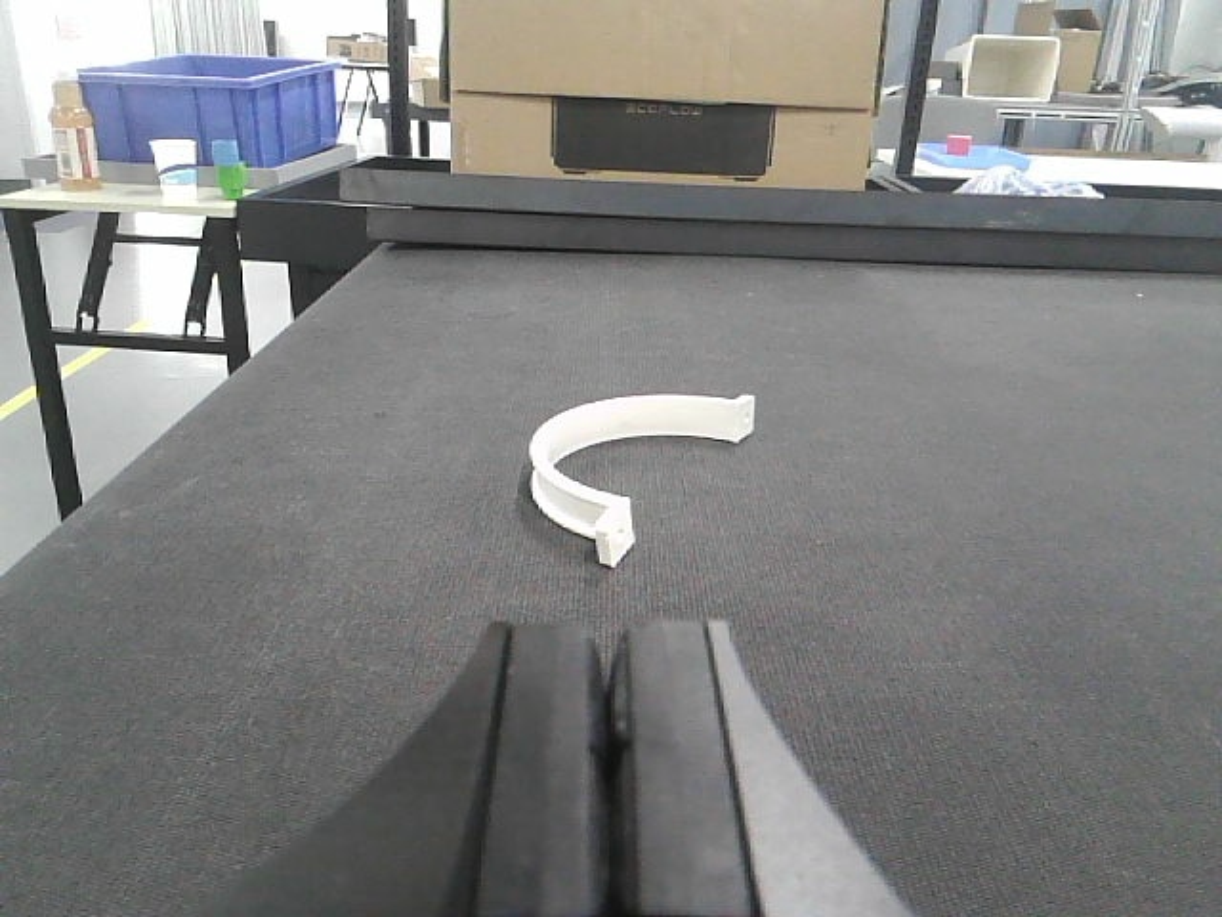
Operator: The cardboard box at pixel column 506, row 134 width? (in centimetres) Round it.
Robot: 8 cm
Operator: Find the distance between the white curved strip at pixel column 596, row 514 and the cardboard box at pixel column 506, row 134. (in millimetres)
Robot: 712 mm
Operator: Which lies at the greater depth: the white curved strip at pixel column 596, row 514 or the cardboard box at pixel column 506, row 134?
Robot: The cardboard box
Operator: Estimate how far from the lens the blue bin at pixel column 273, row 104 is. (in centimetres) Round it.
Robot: 169 cm
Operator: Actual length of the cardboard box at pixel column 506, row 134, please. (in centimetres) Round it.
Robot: 47 cm
